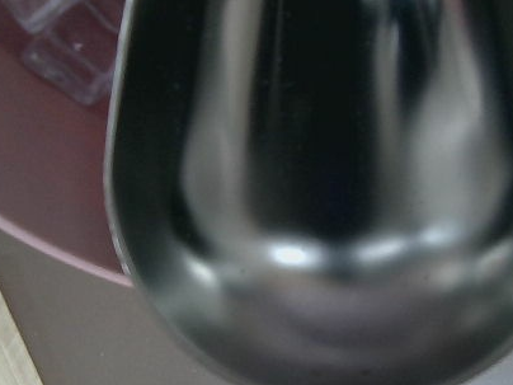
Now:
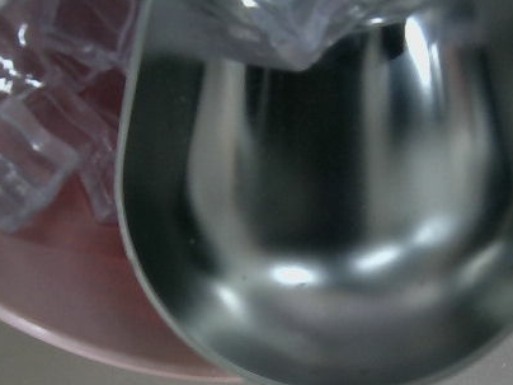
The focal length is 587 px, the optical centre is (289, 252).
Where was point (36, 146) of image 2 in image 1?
moved
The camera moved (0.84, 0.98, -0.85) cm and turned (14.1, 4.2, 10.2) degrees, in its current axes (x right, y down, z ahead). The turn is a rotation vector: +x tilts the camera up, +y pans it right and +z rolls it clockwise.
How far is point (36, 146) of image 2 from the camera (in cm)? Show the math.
In image 1: it moved, so can't triangulate
Estimated depth ≈ 15.9 cm
